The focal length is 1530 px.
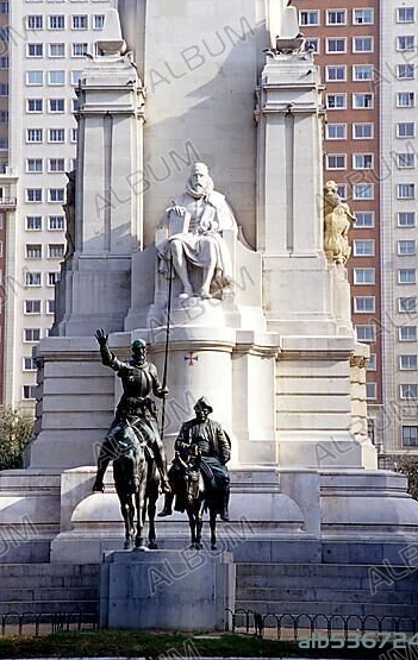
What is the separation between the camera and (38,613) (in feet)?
95.5

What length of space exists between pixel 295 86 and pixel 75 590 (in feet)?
50.7

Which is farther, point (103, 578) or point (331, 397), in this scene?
point (331, 397)

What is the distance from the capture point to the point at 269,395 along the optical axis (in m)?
37.9

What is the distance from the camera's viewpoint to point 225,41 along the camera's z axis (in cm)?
4125

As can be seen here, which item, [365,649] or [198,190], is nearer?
[365,649]

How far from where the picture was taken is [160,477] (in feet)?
92.8

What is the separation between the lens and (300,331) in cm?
3870

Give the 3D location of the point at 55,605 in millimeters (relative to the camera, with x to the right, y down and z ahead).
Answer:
(-2991, 5379, 29839)

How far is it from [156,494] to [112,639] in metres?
4.24

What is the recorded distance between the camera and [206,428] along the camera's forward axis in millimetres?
29726

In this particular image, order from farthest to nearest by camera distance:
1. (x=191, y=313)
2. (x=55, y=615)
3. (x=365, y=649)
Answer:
(x=191, y=313) → (x=55, y=615) → (x=365, y=649)

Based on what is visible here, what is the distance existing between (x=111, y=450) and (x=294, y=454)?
10.5m

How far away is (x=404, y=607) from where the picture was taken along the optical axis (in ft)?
96.8

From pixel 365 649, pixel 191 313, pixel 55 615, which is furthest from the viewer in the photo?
pixel 191 313

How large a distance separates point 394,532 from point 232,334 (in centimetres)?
604

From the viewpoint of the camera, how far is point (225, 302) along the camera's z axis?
1478 inches

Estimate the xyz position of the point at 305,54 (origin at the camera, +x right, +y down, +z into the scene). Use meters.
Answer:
(2.54, -7.27, 40.29)

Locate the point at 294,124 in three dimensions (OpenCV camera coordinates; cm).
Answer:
(223, -537, 3989)

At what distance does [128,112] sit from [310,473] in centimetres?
1107

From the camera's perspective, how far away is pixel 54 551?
3382cm

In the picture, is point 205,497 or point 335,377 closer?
point 205,497

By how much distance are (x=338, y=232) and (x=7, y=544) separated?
40.5 feet
